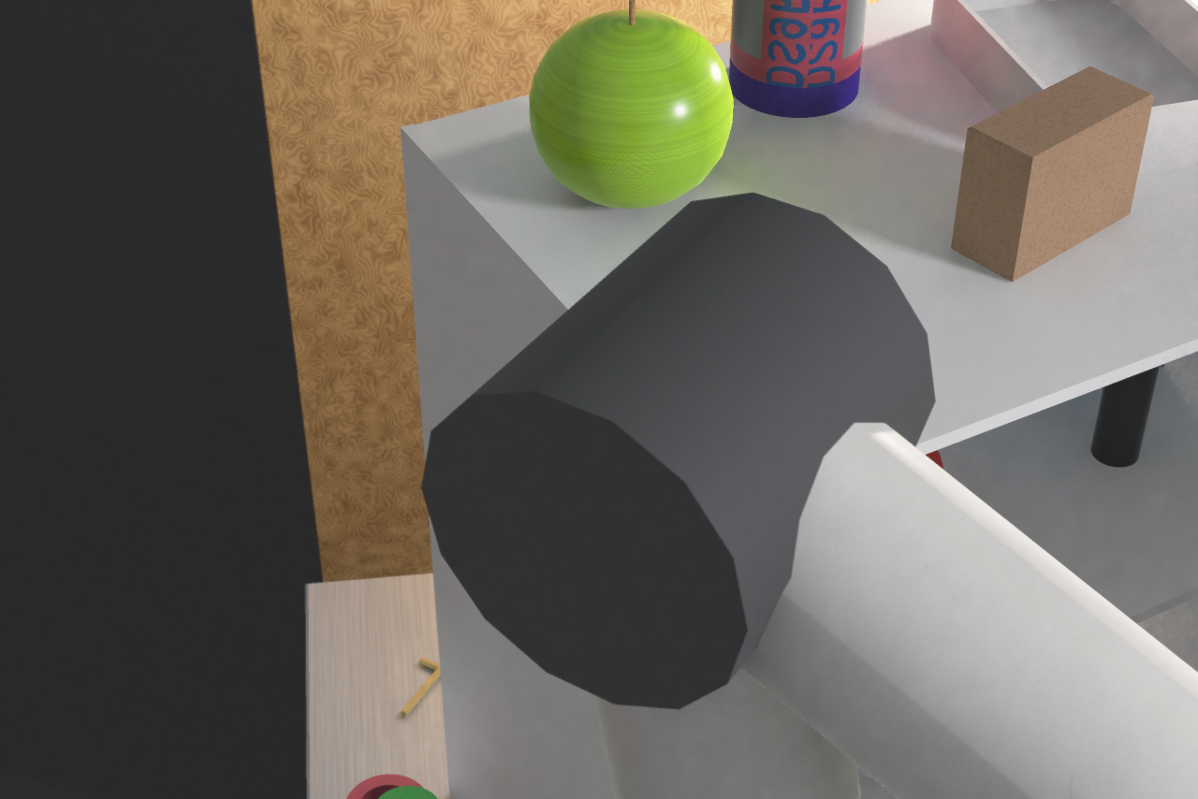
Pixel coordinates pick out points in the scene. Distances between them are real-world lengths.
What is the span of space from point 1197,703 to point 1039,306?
0.841 ft

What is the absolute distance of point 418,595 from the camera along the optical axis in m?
1.234

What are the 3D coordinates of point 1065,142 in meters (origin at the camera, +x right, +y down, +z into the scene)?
(0.175, -0.096, 0.714)

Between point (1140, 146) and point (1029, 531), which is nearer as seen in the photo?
point (1140, 146)

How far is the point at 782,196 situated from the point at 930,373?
0.250 metres

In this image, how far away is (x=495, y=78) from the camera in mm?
1370

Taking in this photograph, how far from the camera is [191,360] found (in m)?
2.569

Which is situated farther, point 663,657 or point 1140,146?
point 1140,146

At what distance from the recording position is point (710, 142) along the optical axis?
74.7 centimetres

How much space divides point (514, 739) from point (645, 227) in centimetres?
31.1

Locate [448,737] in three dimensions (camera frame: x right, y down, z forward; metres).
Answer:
(-0.084, 0.190, 1.068)

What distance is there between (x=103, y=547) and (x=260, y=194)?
2.606 feet

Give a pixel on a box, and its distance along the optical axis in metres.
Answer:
[1050, 172], 0.717 metres

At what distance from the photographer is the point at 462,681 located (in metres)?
1.008

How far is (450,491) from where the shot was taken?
0.520 meters

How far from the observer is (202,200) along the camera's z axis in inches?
113.51

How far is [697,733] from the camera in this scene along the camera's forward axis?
21.66 inches

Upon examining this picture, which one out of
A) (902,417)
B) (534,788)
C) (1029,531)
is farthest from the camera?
(534,788)
